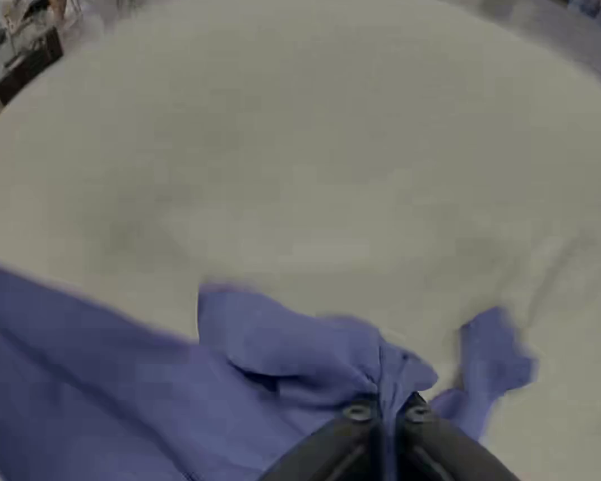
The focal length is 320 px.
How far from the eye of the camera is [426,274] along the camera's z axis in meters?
0.311

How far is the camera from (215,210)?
14.46 inches

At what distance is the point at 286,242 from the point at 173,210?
0.485ft

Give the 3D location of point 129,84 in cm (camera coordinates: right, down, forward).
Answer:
(-36.0, -30.3, 54.7)

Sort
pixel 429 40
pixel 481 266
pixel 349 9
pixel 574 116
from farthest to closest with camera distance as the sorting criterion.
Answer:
pixel 349 9 > pixel 429 40 > pixel 574 116 > pixel 481 266

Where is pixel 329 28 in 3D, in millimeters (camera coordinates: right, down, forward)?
(35, -461, 603)

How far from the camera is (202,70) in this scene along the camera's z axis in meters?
0.534

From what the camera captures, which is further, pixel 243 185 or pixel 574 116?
pixel 574 116

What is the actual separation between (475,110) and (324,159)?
281 millimetres

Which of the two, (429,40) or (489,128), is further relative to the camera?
(429,40)

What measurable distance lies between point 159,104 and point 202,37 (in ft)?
0.836

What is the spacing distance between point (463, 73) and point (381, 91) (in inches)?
7.87

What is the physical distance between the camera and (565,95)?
492mm

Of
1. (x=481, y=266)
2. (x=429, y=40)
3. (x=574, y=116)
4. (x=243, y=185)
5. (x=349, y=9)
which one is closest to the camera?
(x=481, y=266)

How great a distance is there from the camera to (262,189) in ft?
1.234

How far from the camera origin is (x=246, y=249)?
0.339 m

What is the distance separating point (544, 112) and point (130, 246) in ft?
2.324

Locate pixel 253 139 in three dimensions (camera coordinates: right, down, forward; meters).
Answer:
(-0.067, -0.135, 0.421)

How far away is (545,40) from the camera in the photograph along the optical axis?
6.553ft

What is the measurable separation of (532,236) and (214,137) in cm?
44.2

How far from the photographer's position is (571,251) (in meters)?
0.302

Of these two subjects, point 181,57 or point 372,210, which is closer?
point 372,210

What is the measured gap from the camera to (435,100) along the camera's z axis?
455 millimetres
